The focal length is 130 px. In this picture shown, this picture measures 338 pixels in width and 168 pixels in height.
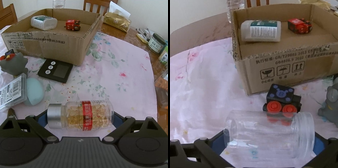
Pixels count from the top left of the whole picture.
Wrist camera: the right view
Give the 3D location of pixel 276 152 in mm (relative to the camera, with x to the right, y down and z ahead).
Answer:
(21, 64, 113)

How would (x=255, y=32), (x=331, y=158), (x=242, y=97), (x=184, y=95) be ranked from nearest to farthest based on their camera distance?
1. (x=331, y=158)
2. (x=242, y=97)
3. (x=184, y=95)
4. (x=255, y=32)

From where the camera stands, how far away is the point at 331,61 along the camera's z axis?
195mm

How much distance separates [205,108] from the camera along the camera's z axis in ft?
0.707

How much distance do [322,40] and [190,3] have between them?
120.2 centimetres

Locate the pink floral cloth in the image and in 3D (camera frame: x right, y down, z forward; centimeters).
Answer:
(180, 93), at (-15.3, 1.6, 24.7)

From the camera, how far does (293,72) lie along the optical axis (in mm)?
199

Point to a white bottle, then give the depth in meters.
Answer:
[261,30], 0.262 meters

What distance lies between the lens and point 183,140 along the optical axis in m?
0.179

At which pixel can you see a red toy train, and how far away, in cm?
(299, 25), 30.1 cm

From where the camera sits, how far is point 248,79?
7.59 inches

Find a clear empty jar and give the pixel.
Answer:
[268, 133]

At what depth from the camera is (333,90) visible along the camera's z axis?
143 mm

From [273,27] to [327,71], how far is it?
0.136 meters

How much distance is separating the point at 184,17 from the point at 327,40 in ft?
4.141

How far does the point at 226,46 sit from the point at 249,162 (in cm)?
27.4

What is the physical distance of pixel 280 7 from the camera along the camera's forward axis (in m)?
0.345

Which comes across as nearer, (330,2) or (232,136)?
(232,136)

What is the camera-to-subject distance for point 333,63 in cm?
20.0

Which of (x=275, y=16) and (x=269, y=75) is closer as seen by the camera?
(x=269, y=75)

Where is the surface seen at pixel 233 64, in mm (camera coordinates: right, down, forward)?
(-44, -41, 282)
